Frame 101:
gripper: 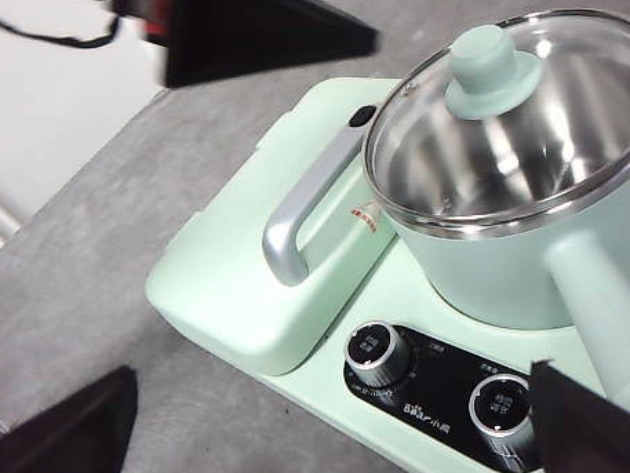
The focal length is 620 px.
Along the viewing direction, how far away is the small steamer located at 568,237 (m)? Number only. 0.27
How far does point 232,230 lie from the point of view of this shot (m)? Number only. 0.47
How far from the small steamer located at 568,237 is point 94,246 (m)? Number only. 0.60
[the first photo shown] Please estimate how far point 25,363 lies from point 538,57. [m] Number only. 0.57
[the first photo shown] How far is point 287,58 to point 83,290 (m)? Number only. 0.50
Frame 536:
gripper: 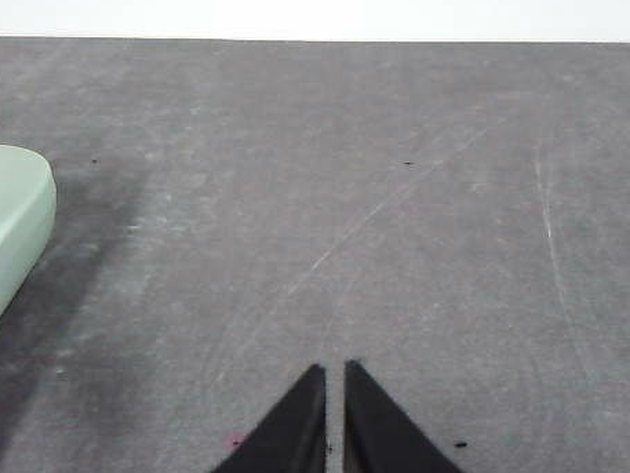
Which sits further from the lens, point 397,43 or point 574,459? point 397,43
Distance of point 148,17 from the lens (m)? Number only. 0.67
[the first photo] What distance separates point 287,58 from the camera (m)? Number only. 0.28
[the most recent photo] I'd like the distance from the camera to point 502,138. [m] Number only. 0.48
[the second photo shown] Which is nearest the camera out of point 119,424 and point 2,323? point 119,424
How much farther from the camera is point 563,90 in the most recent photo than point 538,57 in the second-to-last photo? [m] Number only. 0.25
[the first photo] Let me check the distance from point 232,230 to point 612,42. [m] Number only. 0.28
